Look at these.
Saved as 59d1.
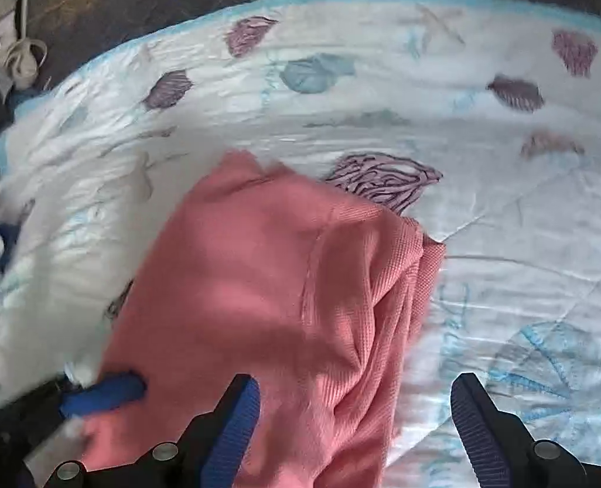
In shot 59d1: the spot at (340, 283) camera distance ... 0.214 metres.
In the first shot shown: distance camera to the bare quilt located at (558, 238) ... 0.240 metres.
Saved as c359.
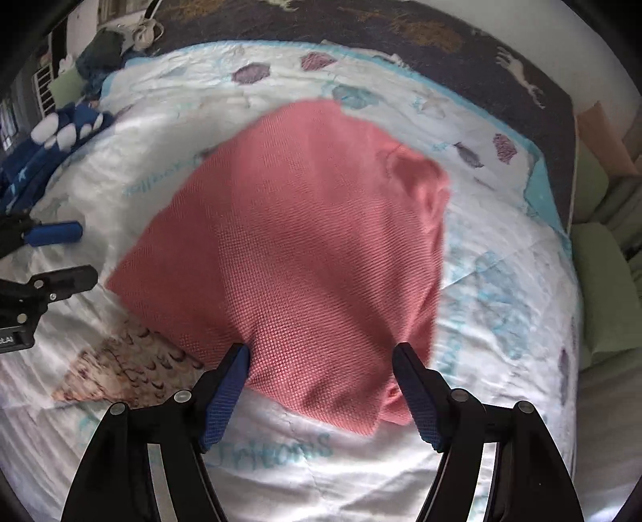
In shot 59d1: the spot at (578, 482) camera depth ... 0.044 metres.
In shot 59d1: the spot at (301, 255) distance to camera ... 0.234 metres.
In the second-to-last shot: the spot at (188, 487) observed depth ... 0.062 metres.
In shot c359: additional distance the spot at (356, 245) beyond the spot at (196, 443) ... 0.099 metres.
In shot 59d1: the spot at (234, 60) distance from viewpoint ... 0.573 metres.
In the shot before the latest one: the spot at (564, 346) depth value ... 0.186 metres.
